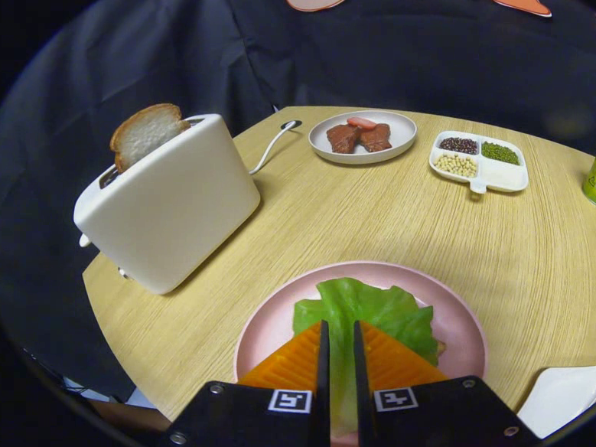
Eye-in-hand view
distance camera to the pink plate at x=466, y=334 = 14.6 cm.
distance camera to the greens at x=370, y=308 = 16.0 cm.
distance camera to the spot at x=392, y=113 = 45.8 cm.
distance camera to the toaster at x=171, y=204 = 25.5 cm.
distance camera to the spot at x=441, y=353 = 15.1 cm.
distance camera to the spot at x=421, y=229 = 26.8 cm.
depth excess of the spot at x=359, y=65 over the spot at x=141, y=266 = 36.1 cm.
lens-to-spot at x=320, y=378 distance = 8.2 cm.
